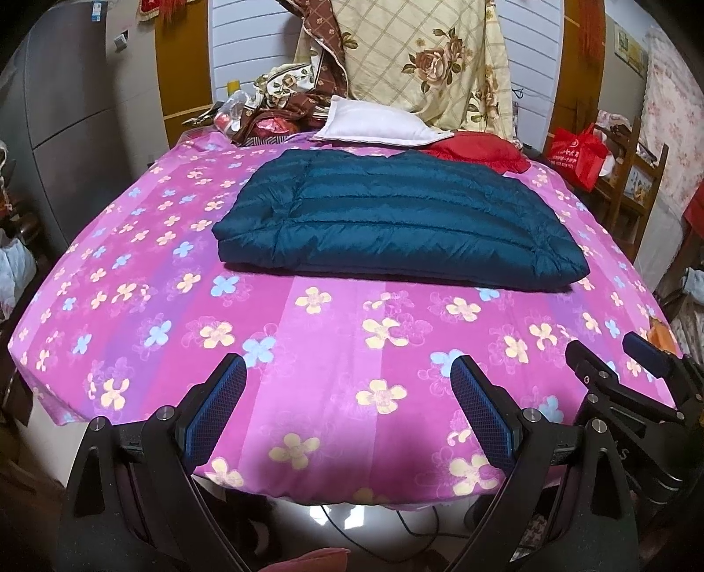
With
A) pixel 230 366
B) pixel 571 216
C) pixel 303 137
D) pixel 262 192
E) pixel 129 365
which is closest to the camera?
pixel 230 366

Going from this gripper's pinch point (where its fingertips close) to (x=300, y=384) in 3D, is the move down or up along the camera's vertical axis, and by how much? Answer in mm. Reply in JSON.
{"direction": "down", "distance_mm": 55}

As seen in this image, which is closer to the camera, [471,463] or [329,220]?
[471,463]

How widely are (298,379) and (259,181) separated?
0.948 feet

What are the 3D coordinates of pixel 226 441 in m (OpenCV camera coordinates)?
(-0.105, 0.134, 0.191)

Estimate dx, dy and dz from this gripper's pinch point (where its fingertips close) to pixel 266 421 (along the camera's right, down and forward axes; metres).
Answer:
(-0.071, 0.082, 0.078)

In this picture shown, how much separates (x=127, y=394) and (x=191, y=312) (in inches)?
5.14

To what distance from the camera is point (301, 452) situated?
192 millimetres

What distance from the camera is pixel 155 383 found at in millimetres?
219

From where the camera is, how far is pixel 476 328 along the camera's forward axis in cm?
28.6

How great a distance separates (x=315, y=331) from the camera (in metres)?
0.28

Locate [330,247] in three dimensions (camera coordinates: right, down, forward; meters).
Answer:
(-0.020, -0.045, 0.305)

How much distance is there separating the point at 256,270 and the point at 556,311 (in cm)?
42.5

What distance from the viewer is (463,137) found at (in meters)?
0.69

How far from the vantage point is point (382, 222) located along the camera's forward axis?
12.17 inches

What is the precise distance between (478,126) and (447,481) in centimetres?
116.0

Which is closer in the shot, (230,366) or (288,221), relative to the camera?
(230,366)

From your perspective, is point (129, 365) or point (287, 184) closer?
point (129, 365)

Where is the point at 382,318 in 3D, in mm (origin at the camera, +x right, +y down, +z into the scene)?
(38, 34, 295)

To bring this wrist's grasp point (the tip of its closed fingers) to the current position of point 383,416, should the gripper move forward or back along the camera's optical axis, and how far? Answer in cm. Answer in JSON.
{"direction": "forward", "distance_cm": 8.7}

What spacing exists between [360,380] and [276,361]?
8.4 centimetres

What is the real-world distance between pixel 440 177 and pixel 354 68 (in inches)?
33.43

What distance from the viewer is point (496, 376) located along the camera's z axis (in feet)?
0.79

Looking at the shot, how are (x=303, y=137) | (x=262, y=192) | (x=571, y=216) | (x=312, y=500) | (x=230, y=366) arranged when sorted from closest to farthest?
(x=230, y=366)
(x=312, y=500)
(x=262, y=192)
(x=571, y=216)
(x=303, y=137)

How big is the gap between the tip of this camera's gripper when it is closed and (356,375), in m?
0.12

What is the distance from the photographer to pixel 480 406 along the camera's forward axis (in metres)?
0.08

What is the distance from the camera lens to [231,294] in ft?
1.02
